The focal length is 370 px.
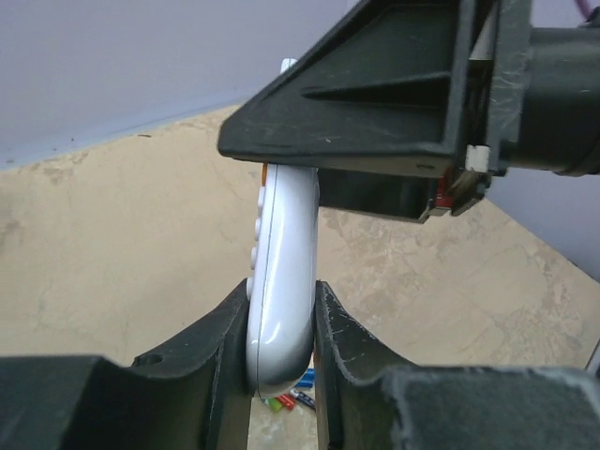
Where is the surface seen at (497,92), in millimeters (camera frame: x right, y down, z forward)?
(62, -44, 117)

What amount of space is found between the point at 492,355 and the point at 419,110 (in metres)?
0.46

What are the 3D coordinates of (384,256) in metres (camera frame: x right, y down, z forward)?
(0.116, 0.042, 0.538)

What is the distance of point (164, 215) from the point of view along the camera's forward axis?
1.662 ft

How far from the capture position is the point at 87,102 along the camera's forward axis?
0.55m

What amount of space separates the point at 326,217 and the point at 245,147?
1.455ft

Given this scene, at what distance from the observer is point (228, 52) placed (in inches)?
26.06

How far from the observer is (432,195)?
0.554 feet

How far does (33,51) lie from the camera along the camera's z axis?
46.7 cm

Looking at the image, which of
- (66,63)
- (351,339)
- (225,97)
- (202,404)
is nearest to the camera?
(202,404)

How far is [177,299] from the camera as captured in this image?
0.43 metres

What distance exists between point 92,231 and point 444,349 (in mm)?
476

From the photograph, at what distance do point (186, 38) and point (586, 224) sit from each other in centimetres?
73.2

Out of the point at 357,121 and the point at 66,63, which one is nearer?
the point at 357,121

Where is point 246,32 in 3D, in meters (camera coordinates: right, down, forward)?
(-0.109, -0.356, 0.660)

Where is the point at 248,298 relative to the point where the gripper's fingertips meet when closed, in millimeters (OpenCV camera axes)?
(-10, -2, -30)

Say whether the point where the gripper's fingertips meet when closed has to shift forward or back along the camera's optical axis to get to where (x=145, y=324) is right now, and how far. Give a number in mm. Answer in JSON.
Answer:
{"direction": "forward", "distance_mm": 257}

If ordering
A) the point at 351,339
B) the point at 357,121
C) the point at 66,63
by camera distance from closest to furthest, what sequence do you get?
1. the point at 351,339
2. the point at 357,121
3. the point at 66,63

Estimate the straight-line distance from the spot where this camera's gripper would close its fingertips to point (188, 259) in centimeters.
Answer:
35.2

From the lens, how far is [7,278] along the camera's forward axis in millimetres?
407

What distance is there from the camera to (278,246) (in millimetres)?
115

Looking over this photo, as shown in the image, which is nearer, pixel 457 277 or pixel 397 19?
pixel 397 19

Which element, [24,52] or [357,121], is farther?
[24,52]

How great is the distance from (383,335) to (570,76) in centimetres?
37.8

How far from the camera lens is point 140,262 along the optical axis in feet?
1.49

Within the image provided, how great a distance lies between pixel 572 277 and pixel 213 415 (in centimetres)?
69.1

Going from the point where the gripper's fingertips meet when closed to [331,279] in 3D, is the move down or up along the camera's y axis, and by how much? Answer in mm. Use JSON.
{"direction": "down", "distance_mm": 45}
